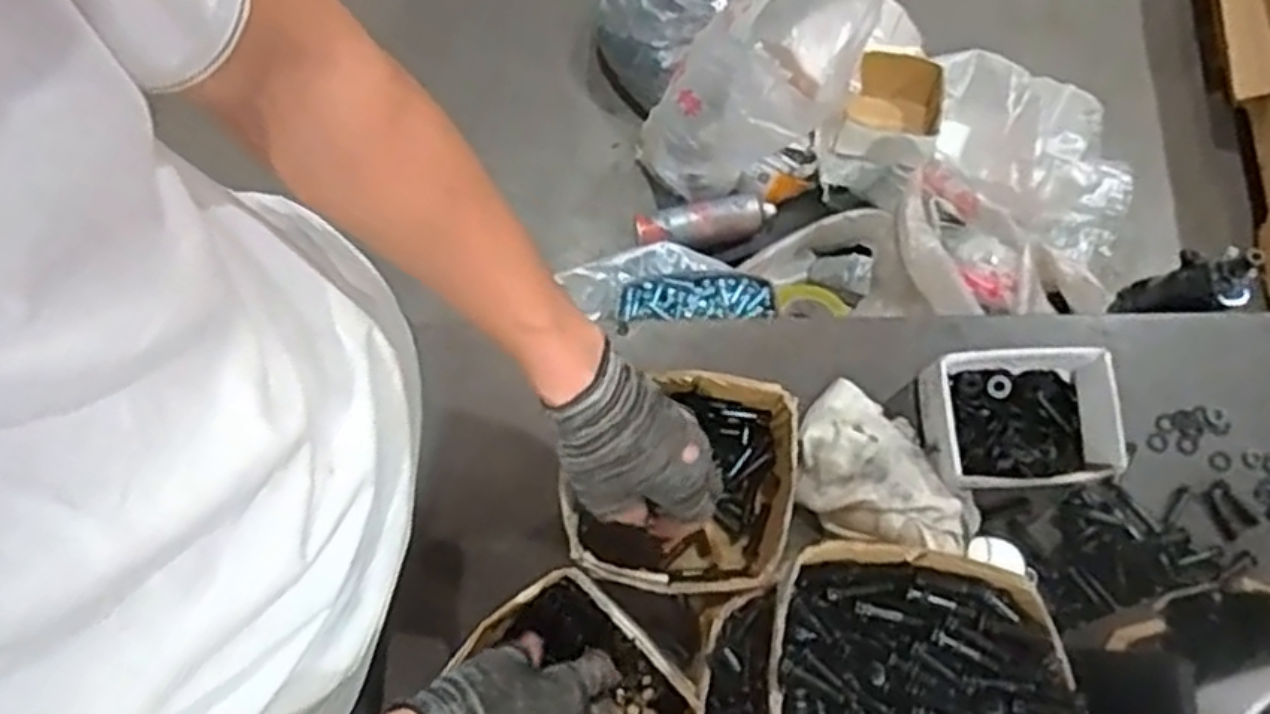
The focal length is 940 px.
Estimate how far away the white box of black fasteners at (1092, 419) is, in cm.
66.0
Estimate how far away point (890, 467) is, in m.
0.638
